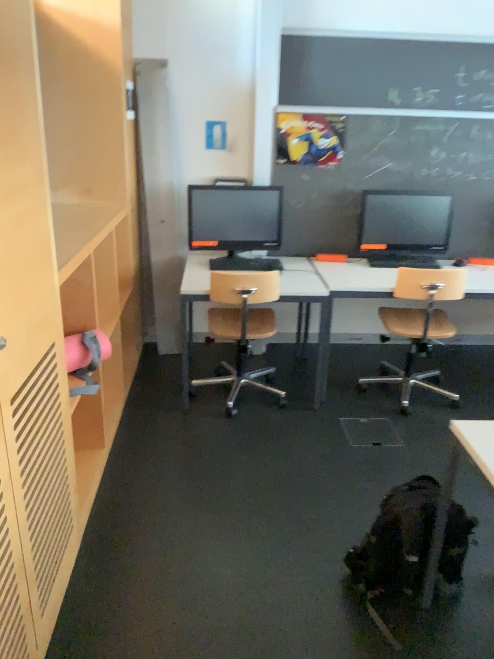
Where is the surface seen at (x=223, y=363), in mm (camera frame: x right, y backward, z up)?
(-144, -3566, -264)

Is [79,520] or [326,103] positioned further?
[326,103]

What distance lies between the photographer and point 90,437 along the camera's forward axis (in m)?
2.45

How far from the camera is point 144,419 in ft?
10.1

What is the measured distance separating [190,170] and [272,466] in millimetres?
2097

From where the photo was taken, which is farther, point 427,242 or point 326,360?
point 326,360

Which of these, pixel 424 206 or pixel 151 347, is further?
pixel 151 347

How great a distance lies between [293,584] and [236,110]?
9.40 feet

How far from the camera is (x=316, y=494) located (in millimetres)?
2482

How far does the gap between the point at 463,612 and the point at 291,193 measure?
2547 millimetres

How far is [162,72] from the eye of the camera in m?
3.52

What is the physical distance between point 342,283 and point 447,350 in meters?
1.26

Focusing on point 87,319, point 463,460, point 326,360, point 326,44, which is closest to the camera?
point 463,460

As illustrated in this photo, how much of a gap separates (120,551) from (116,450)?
2.36 ft

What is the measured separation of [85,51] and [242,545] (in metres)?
2.65

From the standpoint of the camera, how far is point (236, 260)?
3064mm

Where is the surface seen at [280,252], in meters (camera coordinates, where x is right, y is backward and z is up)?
(0.23, -3.68, 0.47)

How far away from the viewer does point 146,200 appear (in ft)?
12.3

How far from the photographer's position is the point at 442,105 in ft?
11.6

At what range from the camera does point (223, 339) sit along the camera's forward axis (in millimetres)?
3236

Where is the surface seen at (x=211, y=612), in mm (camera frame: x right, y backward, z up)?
(-118, -1854, -979)

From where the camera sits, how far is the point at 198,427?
9.90 feet

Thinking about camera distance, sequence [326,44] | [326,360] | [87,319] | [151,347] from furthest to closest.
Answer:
1. [151,347]
2. [326,360]
3. [326,44]
4. [87,319]
